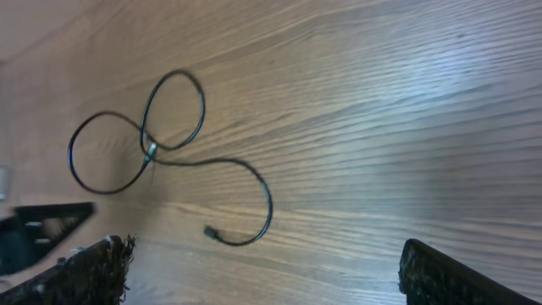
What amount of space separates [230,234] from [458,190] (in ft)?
0.948

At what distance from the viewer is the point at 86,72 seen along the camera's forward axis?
21.97 inches

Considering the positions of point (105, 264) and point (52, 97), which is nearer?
point (105, 264)

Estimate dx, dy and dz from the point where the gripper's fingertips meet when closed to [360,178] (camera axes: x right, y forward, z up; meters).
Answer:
(0.100, 0.204, 0.005)

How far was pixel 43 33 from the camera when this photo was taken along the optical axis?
0.616 metres

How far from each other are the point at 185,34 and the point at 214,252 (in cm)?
33.3

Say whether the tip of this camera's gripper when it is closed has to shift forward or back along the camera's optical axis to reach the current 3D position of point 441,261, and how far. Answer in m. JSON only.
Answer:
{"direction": "back", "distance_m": 0.019}

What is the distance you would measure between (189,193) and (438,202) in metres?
0.340

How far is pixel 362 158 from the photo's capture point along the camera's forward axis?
0.970 ft

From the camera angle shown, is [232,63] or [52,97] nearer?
[232,63]

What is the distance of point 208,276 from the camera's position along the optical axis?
43.7 cm

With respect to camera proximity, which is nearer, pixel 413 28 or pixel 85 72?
pixel 413 28

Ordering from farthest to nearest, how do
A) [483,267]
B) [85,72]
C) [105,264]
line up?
[85,72] > [483,267] > [105,264]

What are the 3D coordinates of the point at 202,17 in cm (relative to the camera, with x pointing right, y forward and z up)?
(-9.3, 38.8, 18.9)

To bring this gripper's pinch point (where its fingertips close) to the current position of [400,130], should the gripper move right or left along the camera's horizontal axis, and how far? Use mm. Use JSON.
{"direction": "right", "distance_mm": 132}

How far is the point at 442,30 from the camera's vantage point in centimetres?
24.7

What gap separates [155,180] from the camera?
0.480 m

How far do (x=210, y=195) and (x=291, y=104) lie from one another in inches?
7.42

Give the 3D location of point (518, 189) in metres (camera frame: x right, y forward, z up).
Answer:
(0.213, 0.232, -0.033)

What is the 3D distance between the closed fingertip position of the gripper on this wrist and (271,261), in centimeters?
29.9

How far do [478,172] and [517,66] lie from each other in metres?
0.093

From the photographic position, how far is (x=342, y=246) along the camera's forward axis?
317 mm

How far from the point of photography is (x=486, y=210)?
24.5 centimetres

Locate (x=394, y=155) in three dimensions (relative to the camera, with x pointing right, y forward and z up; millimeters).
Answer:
(128, 279, -5)

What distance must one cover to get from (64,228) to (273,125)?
0.921 feet

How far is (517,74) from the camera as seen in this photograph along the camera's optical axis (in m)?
0.225

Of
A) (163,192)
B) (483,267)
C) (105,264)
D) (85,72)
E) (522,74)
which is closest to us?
(105,264)
